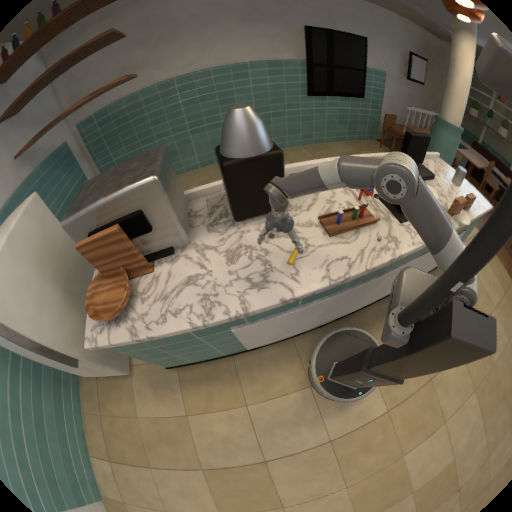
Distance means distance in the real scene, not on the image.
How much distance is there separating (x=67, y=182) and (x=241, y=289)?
10.931ft

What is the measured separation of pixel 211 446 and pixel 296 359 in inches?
42.58

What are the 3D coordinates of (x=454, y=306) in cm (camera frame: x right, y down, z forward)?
(45.2, 11.5, 30.0)

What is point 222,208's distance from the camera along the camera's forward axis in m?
1.240

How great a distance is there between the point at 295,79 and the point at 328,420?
4668mm

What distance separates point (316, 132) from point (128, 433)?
5.516 m

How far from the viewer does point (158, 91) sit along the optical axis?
2246mm

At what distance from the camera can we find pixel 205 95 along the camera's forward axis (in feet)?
8.401

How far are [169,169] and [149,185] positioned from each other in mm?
289

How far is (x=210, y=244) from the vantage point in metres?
1.108

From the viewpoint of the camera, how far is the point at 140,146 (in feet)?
9.420

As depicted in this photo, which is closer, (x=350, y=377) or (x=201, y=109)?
(x=350, y=377)

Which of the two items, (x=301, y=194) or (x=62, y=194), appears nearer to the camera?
(x=301, y=194)

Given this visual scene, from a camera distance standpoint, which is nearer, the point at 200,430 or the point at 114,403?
the point at 200,430

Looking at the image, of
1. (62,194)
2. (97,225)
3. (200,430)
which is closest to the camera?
(97,225)

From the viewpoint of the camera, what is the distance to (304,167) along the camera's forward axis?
1.413 meters

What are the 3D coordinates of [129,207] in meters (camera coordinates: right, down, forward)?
(-0.587, -0.225, 0.809)

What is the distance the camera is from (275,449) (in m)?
1.107

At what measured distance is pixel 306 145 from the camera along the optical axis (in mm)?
3803

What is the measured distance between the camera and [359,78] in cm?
261.4

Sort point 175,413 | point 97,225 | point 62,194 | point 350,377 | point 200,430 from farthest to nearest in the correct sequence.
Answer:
point 62,194 → point 175,413 → point 200,430 → point 350,377 → point 97,225

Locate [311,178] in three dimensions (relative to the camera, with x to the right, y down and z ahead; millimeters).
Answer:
(149, -208, 509)

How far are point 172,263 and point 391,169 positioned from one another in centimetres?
105.8
